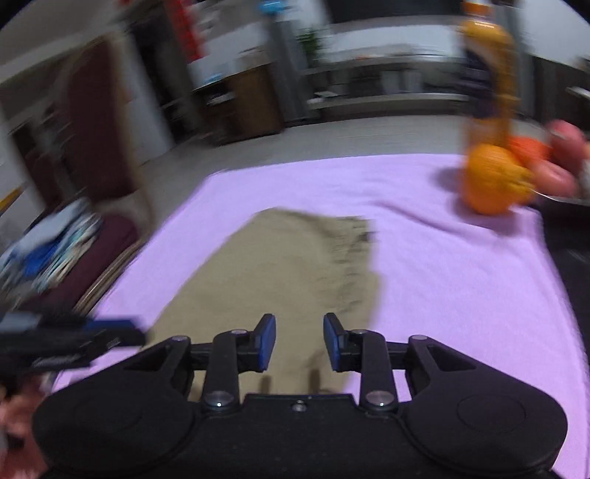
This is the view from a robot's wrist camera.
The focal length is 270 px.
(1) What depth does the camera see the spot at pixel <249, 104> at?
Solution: 208.5 cm
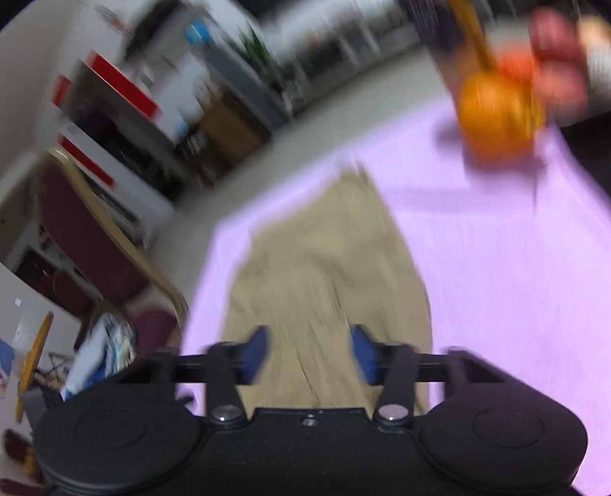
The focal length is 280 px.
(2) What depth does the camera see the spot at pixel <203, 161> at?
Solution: 231.6 cm
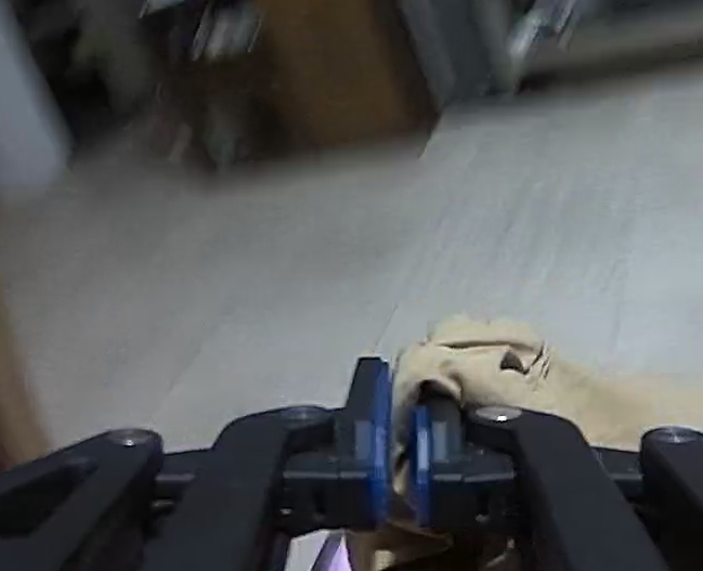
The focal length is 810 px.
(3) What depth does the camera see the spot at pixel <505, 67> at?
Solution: 215.9 cm
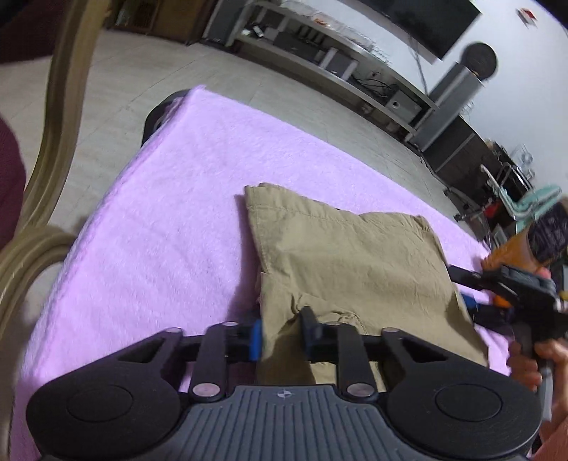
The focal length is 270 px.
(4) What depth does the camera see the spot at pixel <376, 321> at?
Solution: 17.2 cm
